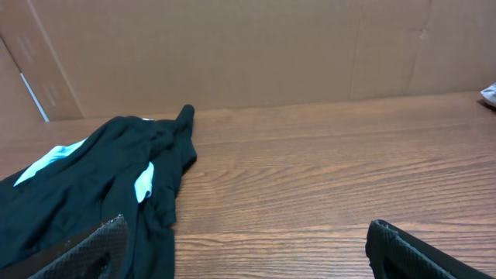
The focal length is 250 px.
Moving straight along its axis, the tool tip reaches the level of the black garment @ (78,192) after 18 cm.
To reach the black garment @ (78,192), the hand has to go left.
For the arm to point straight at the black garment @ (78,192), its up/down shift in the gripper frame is 13 cm down.
